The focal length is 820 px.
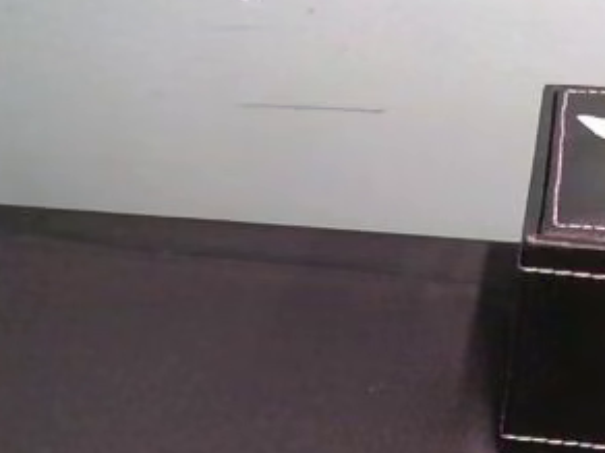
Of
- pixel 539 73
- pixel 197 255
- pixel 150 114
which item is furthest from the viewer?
pixel 150 114

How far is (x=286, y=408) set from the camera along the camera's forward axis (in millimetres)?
323

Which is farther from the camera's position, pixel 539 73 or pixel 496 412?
pixel 539 73

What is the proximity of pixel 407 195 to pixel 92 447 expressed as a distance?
448 mm

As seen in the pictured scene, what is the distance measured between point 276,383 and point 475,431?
8.5 centimetres

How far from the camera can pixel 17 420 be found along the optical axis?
32.8cm

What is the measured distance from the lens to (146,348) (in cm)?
36.3

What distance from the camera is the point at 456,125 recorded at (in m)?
0.666

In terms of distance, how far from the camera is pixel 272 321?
373mm

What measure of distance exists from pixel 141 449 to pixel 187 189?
1.567ft

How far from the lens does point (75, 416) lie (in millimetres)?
328

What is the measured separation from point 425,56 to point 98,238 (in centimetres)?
31.6

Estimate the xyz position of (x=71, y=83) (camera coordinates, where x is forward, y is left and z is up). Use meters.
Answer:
(0.747, 0.199, 0.122)

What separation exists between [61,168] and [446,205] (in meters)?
0.364

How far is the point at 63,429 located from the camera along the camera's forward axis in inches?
12.70

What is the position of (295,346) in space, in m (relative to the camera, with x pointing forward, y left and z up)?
(0.357, 0.003, -0.053)

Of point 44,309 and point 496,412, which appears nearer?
point 496,412

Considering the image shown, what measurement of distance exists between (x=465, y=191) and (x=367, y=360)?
1.233ft

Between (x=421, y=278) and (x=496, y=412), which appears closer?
(x=496, y=412)

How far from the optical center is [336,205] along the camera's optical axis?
0.736 meters

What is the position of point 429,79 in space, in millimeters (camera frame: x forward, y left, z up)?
(653, -101, 114)

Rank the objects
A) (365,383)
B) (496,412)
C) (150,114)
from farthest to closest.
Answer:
(150,114) > (365,383) > (496,412)

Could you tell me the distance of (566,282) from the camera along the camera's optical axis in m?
0.245
